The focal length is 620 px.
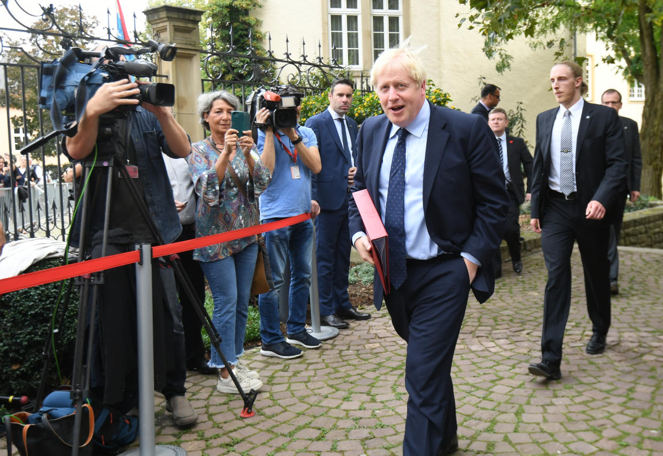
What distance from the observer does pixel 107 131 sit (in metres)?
3.25

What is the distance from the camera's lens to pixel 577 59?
27.6 feet

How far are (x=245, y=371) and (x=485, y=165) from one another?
2.44 m

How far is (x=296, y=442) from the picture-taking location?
3668 millimetres

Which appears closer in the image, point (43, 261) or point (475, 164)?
point (475, 164)

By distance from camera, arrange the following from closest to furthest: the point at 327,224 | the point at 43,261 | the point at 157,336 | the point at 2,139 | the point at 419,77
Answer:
the point at 419,77
the point at 157,336
the point at 43,261
the point at 327,224
the point at 2,139

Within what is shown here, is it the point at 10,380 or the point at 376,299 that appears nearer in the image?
the point at 376,299

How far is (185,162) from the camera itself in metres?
4.71

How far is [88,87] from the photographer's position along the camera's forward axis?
313 centimetres

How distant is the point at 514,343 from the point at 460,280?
2.71 metres

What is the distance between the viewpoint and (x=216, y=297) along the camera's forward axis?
14.4 feet

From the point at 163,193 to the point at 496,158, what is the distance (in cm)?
199

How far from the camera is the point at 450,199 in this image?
9.89 ft

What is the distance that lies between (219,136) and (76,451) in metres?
2.38

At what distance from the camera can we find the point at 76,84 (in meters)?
3.12

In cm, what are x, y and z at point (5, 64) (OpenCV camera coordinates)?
(-265, -133, 506)

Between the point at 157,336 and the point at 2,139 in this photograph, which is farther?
the point at 2,139

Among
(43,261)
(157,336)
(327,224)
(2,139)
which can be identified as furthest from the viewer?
(2,139)

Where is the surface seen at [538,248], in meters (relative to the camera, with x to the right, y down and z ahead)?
(3.31, 0.33, 9.95)

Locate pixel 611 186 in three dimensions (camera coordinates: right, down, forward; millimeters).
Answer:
(2077, -305, 4609)

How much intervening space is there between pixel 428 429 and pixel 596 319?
2.76 m

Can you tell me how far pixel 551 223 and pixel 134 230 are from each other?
306cm

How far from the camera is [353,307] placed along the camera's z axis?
650 centimetres
